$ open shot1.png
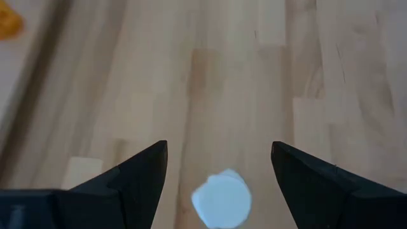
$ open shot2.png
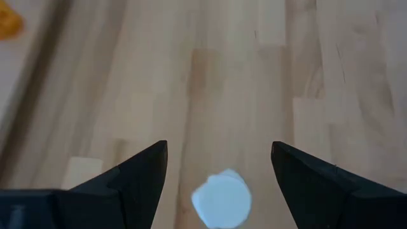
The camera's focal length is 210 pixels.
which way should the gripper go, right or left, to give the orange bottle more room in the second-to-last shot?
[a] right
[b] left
a
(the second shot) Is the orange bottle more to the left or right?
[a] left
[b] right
a
